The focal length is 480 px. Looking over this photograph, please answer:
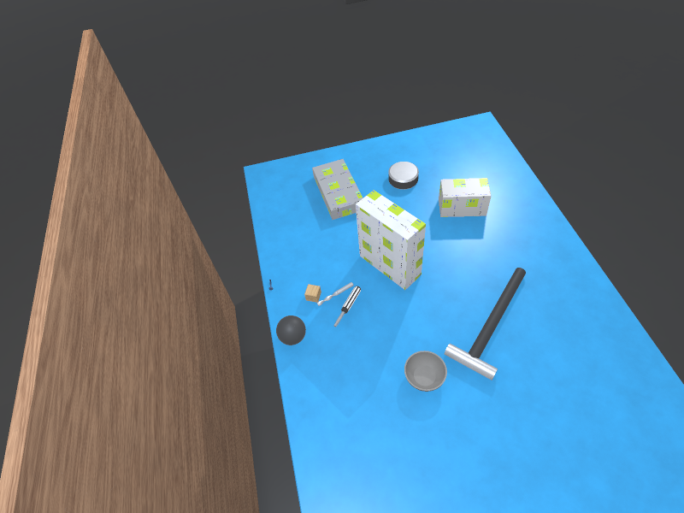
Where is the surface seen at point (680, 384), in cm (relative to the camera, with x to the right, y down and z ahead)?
(68.5, 25.9, 96.5)

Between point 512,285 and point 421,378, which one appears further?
point 512,285

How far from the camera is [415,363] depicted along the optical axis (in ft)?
3.370

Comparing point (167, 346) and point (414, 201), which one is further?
point (414, 201)

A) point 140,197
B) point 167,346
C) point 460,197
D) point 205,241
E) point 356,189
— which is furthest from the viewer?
point 205,241

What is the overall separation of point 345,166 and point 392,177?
14.1 cm

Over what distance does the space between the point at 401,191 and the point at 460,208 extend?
18.2cm

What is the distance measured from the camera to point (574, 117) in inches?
102.43

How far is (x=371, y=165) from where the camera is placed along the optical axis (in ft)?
4.653

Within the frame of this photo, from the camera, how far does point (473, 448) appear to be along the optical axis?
924mm

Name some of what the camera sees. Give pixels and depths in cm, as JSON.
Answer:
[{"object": "box", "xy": [464, 197], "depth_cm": 121.4}, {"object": "hammer", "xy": [487, 331], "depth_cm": 104.1}, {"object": "can", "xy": [403, 175], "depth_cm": 133.3}, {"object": "cube", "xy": [313, 293], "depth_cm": 113.0}]

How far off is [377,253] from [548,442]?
0.529 metres

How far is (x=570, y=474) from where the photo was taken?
2.900 feet

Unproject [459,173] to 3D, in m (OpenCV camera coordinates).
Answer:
(0.338, -0.240, 1.370)

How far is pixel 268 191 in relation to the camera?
4.552ft

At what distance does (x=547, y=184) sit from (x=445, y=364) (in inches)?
65.07

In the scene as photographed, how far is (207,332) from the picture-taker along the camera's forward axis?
1457 millimetres

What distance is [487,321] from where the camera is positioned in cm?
105.7
